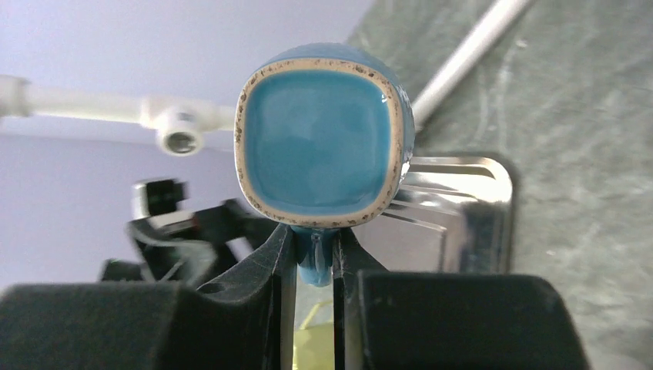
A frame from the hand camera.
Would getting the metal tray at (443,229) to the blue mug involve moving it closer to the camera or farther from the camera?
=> closer
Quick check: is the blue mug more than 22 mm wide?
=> yes
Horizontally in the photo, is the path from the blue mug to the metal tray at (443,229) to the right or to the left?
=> right
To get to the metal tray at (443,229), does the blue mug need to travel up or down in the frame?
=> down
